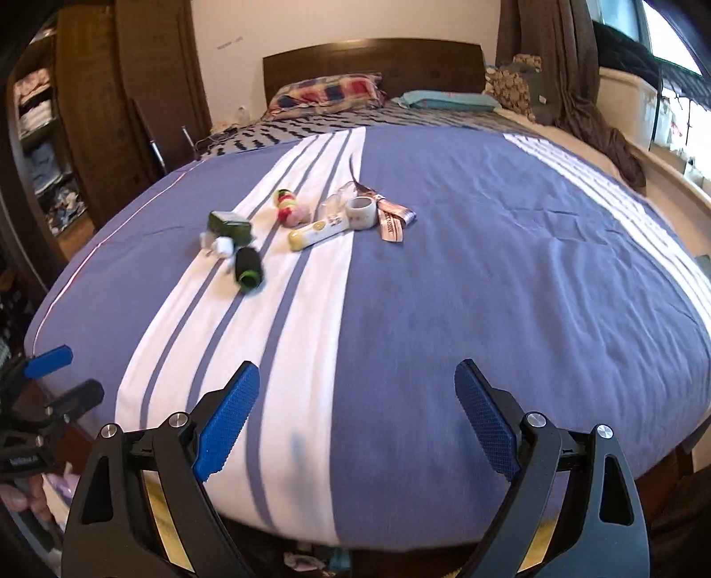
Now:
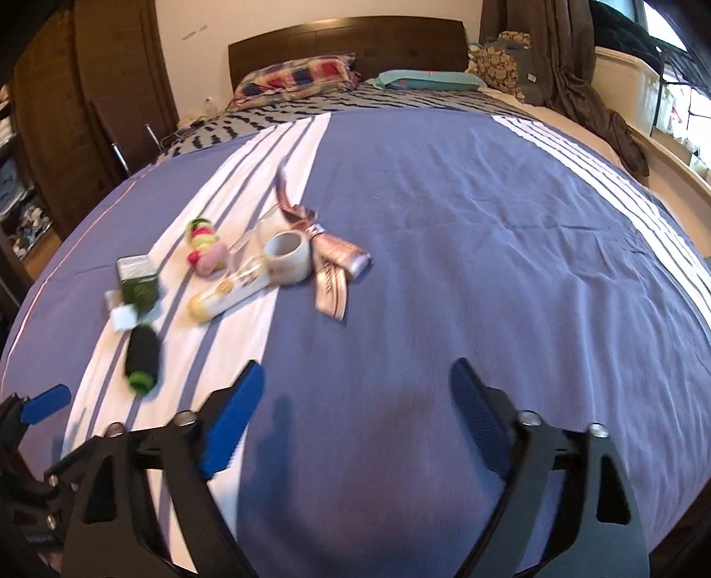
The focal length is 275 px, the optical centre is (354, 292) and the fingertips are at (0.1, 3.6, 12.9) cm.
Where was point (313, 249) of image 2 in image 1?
[378, 207]
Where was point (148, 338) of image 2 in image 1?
[254, 253]
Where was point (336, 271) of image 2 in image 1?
[394, 219]
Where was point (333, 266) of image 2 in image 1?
[392, 216]
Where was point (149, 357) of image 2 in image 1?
[257, 264]
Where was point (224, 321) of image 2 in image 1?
[314, 249]
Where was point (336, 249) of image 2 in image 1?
[393, 207]
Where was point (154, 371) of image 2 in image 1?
[260, 275]
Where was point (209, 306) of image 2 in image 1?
[307, 236]
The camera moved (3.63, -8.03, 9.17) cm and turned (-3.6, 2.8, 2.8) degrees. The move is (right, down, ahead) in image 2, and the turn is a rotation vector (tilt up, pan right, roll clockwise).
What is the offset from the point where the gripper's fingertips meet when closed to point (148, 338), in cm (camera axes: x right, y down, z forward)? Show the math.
Match in image 1: (254, 253)
Lens distortion: too large to triangulate
Depth ≈ 15.2 cm
Right of the camera ≈ -14.6 cm
Down from the camera ≈ 3.2 cm
Offset = (right, down, depth) - fingertips = (-14.6, 3.2, 15.2) - (0.1, 3.6, 12.9) = (-14.7, -0.4, 2.3) cm
If I closed now, would that point be between the fingertips? no
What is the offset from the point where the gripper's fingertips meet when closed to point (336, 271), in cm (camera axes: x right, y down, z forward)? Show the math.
Match in image 1: (394, 219)
Lens distortion: small
Without the rotation = (394, 219) rotated by (3.6, -2.8, -2.8) degrees = (377, 199)
Parallax in y = 199 - 271 = -72 px
Pixels from centre = 199 - 292 = -93 px
Depth = (focal length * move down - pixels from centre * move ahead) / parallax = (275 * (-8.03) - (-93) * 9.17) / (-72) = (-2208.25 - (-852.81)) / (-72) = -1355.44 / (-72) = 18.8 cm
Right of the camera = (x - centre x) * depth / focal length = (336 - 354) * 18.8 / 275 = -1.2 cm
Down from the camera = (y - centre y) * depth / focal length = (271 - 292) * 18.8 / 275 = -1.4 cm
Offset = (right, down, depth) - fingertips = (-1.2, -1.4, 18.8) - (0.1, 3.6, 12.9) = (-1.3, -5.0, 5.9) cm
If I closed now, would that point be between the fingertips? no
